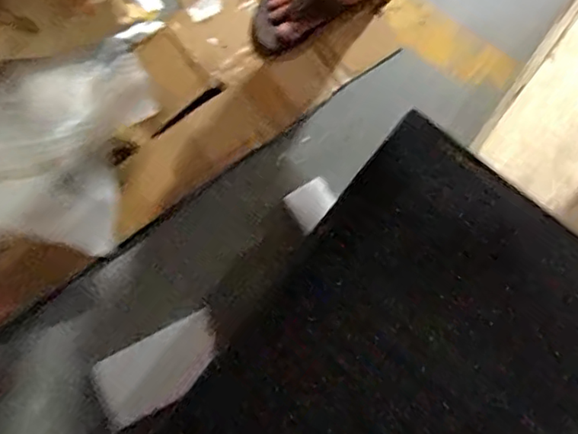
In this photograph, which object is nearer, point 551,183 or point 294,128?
point 551,183

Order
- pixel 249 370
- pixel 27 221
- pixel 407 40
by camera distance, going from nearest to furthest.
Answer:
1. pixel 27 221
2. pixel 249 370
3. pixel 407 40

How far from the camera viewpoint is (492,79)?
91.7 centimetres

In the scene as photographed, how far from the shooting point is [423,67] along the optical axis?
0.927 meters

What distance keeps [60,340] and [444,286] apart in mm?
547

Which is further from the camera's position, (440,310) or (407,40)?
(407,40)

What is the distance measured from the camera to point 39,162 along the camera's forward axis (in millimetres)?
787

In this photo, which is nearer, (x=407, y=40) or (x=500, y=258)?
(x=500, y=258)

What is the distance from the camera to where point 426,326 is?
820 millimetres

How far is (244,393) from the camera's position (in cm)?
82.9

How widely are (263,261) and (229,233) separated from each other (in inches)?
2.60

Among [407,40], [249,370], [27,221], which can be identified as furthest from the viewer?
[407,40]

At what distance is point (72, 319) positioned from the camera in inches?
33.66

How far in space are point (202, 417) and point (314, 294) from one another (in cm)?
22.6

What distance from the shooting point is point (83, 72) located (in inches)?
32.56

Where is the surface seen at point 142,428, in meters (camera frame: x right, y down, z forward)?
(-0.203, 0.288, 0.841)

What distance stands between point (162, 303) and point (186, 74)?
346 mm

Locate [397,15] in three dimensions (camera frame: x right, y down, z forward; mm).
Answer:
(178, -332, 934)

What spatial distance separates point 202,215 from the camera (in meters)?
0.879

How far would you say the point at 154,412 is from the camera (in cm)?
84.4

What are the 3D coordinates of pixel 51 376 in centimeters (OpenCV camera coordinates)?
(-33.7, 22.2, 85.1)

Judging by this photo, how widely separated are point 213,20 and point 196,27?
0.030 metres

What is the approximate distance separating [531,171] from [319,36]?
379 mm
